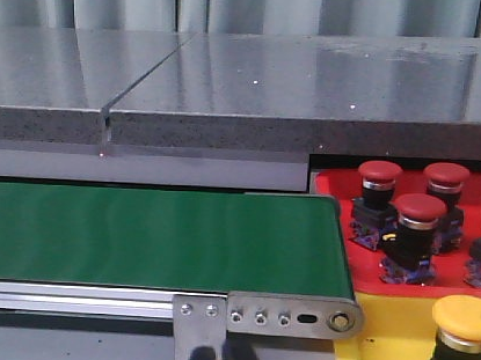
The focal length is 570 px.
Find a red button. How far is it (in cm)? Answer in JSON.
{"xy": [418, 206], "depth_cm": 43.3}
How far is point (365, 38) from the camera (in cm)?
114.1
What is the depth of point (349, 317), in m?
0.34
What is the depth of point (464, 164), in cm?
60.6
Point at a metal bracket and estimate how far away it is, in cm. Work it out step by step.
Position in the image: (199, 315)
Endpoints: (174, 337), (225, 337)
Size in pixels = 225 - 174 = 51 px
True size ~ 3.2 cm
Depth = focal length * true size / size in pixels = 570 * 3.2 / 51 = 35.8 cm
